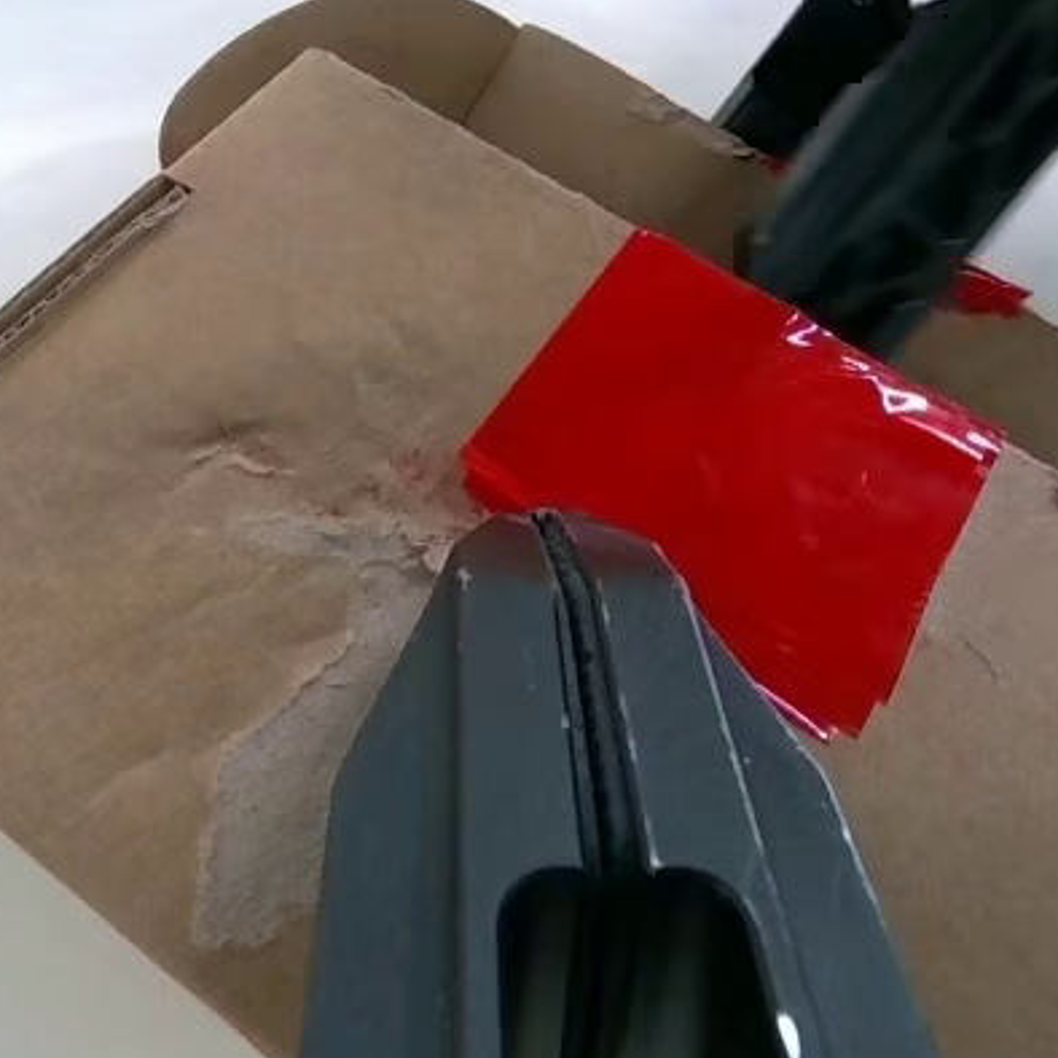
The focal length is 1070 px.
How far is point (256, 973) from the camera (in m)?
0.081
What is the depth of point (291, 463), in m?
0.113
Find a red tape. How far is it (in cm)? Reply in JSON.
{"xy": [731, 457], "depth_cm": 10.8}
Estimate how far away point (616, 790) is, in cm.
6.3
